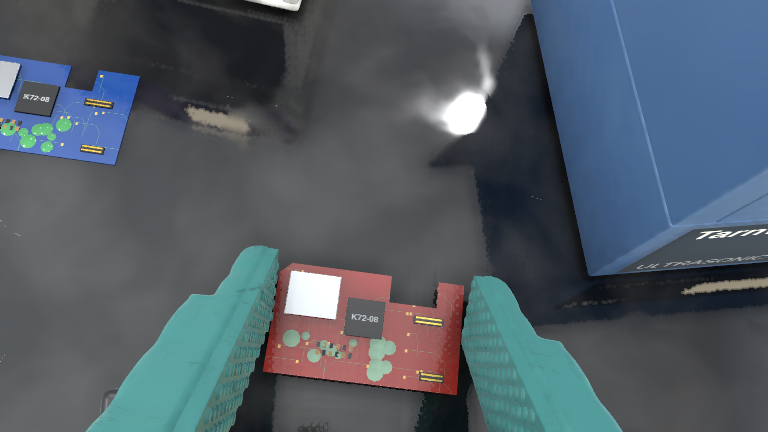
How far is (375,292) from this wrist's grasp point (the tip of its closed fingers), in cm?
0.6

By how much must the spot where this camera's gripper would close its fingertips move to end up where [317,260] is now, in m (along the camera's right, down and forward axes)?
(-0.019, -0.011, 0.013)

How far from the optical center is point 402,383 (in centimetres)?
20.4

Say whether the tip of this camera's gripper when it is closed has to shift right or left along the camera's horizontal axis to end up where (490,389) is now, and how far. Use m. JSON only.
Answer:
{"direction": "right", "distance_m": 0.031}

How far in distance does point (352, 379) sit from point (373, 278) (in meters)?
0.034

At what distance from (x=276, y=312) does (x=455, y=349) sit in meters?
0.060

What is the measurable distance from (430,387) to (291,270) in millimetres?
59

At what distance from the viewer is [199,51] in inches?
9.54

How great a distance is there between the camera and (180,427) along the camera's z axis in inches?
4.14

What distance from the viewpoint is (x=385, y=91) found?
9.63 inches

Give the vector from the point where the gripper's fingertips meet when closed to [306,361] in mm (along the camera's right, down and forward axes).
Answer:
(-21, 20, -3)

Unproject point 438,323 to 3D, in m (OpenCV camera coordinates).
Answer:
(0.018, 0.035, 0.211)

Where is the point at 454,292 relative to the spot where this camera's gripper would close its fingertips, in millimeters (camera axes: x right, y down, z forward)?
(28, 0, 9)

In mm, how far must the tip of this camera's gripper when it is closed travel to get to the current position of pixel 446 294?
26

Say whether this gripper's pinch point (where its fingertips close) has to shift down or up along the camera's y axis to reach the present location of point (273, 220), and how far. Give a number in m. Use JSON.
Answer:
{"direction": "up", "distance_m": 0.024}

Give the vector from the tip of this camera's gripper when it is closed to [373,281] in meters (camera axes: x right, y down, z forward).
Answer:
(0.000, -0.004, 0.007)

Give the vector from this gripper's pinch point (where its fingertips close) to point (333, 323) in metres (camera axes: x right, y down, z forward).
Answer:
(-0.013, 0.009, 0.001)

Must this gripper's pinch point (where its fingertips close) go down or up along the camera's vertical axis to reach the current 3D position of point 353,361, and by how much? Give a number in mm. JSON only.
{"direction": "down", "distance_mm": 21}

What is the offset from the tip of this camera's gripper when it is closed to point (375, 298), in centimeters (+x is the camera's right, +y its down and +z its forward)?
(0.1, 0.1, 0.6)

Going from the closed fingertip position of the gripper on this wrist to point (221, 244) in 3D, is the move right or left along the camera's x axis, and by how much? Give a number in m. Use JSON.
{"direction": "left", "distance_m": 0.052}
